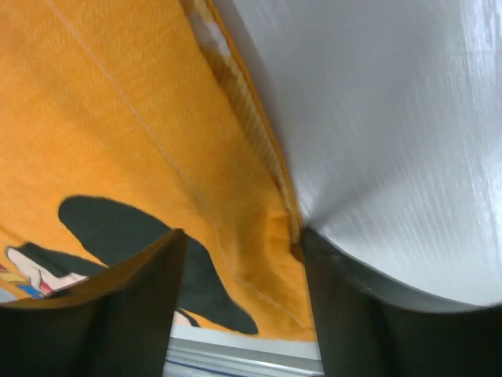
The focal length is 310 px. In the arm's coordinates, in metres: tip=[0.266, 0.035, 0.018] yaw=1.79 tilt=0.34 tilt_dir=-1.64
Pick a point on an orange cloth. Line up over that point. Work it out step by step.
Orange cloth: pixel (118, 113)
Going straight down, the gripper lands at: (244, 230)
Gap right in the image ≈ -0.054 m
Gap up in the image ≈ 0.054 m
Image right, in the arm's axes = (cos(yaw), sin(yaw)) = (cos(1.79), sin(1.79)) = (-0.217, 0.976)
Image up, in the arm's axes = (-sin(yaw), cos(yaw)) = (-0.976, -0.217)
Move = gap right × image right + gap up × image up = -0.054 × (-0.217, 0.976) + 0.054 × (-0.976, -0.217) = (-0.041, -0.064) m
Target = tip + move = (0.266, 0.035) + (-0.041, -0.064) = (0.225, -0.029) m
Distance to move = √((-0.041)² + (-0.064)²) = 0.076 m
Lined up already (within 0.02 m)? 0.076 ≥ 0.02, so no
